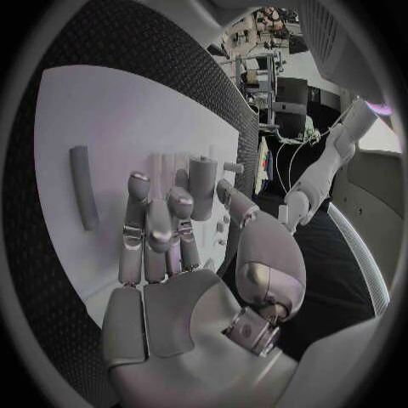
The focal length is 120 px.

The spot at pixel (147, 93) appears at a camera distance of 90 mm.
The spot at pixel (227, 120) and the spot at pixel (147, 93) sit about 204 mm from each other.
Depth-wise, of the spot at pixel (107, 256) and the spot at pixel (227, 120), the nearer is the spot at pixel (107, 256).
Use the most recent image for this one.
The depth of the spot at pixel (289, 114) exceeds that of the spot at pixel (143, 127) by 689 mm.
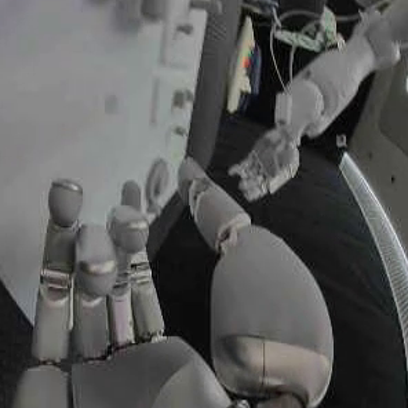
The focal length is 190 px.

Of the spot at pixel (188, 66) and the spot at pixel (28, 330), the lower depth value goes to the spot at pixel (28, 330).
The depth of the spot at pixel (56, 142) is 96 mm.
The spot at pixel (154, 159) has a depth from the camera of 268 mm.
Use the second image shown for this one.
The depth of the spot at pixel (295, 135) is 369 mm.
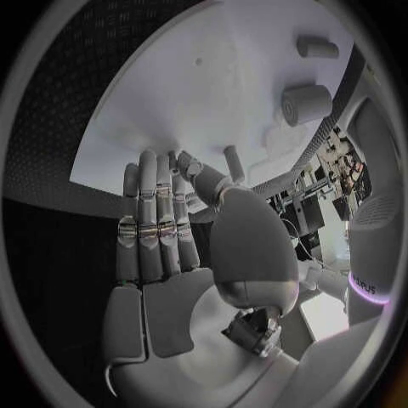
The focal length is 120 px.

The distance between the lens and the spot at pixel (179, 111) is 83 mm.
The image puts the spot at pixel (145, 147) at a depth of 104 mm.
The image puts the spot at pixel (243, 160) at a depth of 194 mm.
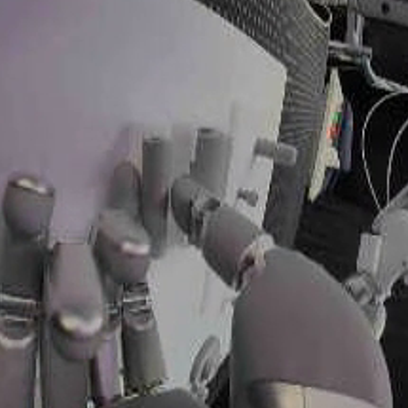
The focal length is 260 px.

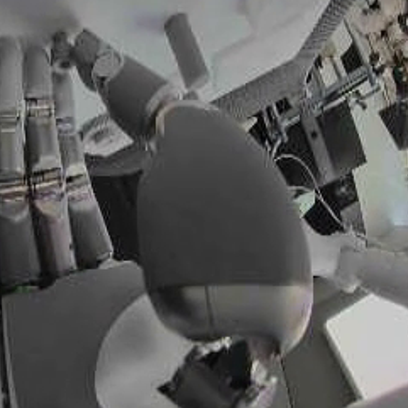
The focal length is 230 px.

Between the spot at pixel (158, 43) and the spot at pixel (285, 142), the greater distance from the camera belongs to the spot at pixel (285, 142).
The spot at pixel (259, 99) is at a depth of 564 mm.
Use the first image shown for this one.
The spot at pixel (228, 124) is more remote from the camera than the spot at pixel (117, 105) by 173 mm.
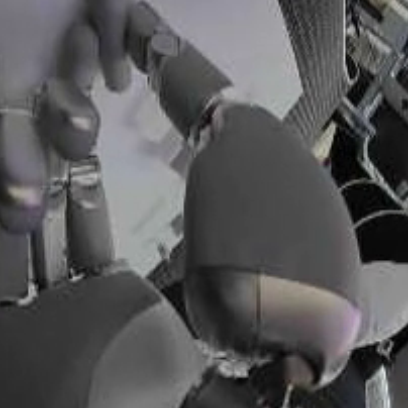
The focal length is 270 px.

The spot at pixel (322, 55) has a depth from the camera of 356 mm.
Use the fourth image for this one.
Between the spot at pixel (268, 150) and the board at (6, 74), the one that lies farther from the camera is the spot at pixel (268, 150).
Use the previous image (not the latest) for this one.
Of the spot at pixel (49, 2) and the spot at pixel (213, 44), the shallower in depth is the spot at pixel (49, 2).
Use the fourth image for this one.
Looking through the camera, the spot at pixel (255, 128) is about 272 mm away.
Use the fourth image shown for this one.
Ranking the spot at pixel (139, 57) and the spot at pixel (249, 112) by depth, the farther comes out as the spot at pixel (249, 112).
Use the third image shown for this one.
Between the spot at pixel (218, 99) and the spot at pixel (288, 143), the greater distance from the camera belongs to the spot at pixel (288, 143).
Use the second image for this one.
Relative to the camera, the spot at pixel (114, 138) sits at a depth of 162 mm.
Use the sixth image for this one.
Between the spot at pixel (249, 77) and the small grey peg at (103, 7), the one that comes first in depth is the small grey peg at (103, 7).
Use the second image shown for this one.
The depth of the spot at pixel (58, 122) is 93 mm.
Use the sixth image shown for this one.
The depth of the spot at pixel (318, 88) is 438 mm.
